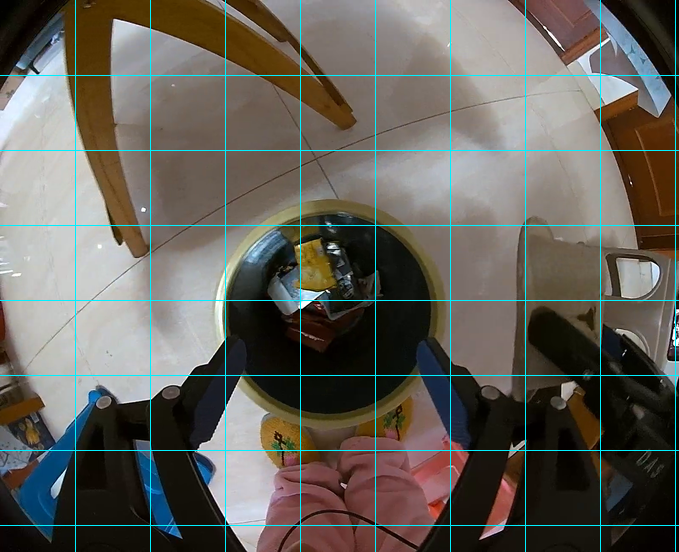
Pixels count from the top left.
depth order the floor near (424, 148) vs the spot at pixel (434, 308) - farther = the floor near (424, 148)
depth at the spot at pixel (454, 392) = 78 millimeters
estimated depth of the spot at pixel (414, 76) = 589 millimeters
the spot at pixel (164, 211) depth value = 507 millimeters
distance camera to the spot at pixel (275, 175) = 543 millimeters
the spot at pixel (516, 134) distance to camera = 645 millimeters
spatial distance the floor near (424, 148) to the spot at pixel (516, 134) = 424 millimeters
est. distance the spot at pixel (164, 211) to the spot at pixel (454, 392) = 640 millimeters
